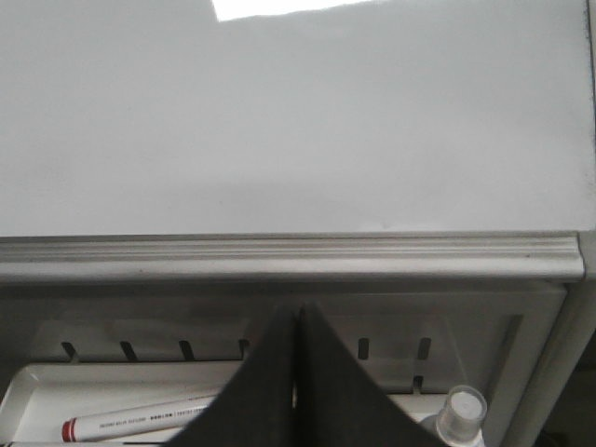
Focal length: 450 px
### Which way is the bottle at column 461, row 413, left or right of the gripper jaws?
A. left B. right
B

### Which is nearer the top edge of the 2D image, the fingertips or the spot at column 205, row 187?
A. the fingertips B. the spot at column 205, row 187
B

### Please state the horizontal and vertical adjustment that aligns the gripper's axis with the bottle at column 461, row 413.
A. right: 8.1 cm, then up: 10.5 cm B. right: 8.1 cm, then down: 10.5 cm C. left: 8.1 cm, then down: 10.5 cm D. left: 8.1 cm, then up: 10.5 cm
B

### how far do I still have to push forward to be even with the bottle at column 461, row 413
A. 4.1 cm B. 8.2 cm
B

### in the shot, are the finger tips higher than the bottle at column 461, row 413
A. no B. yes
B

